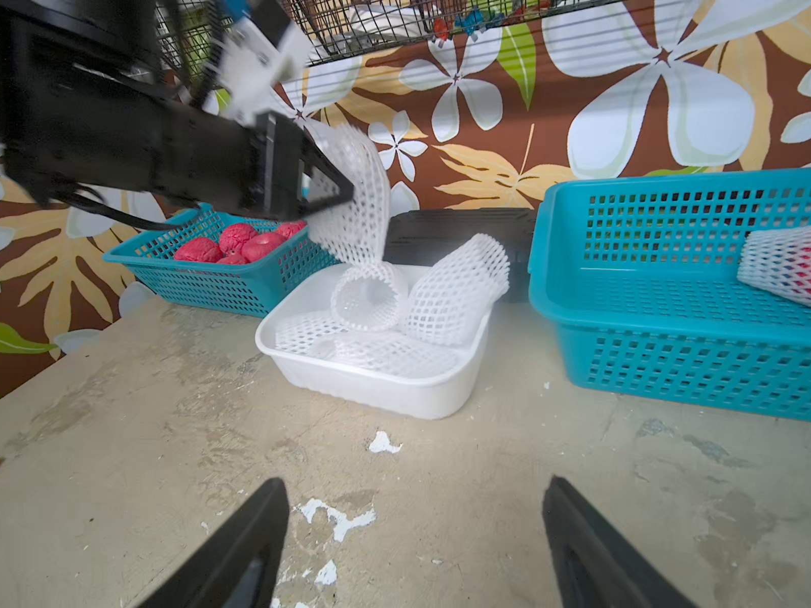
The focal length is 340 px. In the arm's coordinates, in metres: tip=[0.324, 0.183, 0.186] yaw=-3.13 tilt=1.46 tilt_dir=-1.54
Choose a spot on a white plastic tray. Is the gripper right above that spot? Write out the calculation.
White plastic tray: pixel (427, 397)
Spot straight below the gripper: below the picture
Error right in the picture ~ -0.012 m
Error up in the picture ~ 0.151 m
Picture right, in the arm's axes = (cos(yaw), sin(yaw)) = (cos(-3.13), sin(-3.13)) = (-1.000, -0.012)
Picture up, in the arm's axes = (-sin(yaw), cos(yaw)) = (0.012, -1.000)
Move = error right * picture right + error up * picture up = -0.012 * (-1.000, -0.012) + 0.151 * (0.012, -1.000) = (0.014, -0.151) m
New position = tip + move = (0.324, 0.183) + (0.014, -0.151) = (0.338, 0.032) m
Length of the move = sqrt(0.014**2 + (-0.151)**2) = 0.152 m
Lined up (within 0.02 m)? 0.152 >= 0.02, so no
